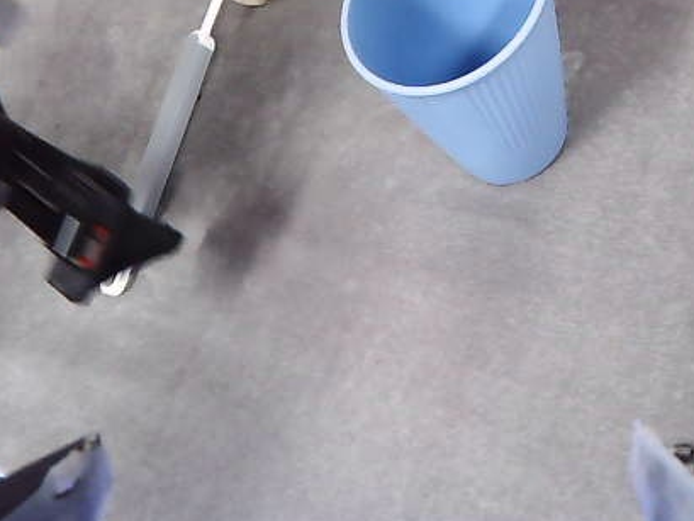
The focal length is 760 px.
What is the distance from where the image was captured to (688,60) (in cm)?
36.1

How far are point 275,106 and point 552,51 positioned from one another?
7.93 inches

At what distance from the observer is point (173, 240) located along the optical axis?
40.9cm

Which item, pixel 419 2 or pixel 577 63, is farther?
pixel 577 63

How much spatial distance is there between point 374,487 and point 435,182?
0.157 meters

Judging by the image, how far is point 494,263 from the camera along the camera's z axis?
36.7cm

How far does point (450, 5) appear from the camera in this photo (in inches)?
13.63

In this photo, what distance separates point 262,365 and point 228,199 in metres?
0.107

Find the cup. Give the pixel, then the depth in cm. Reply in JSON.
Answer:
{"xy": [457, 46], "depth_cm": 36.5}

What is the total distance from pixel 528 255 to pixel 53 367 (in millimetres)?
289

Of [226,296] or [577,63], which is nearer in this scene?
[577,63]

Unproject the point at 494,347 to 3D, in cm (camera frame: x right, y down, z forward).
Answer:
(6.9, 4.0, 35.2)

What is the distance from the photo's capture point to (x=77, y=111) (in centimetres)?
53.6

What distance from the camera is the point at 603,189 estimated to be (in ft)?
1.170

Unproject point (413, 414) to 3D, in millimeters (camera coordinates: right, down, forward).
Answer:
(31, 73, 357)

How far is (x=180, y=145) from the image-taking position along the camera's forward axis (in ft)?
1.589

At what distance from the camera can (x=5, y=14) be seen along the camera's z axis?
32.3 cm
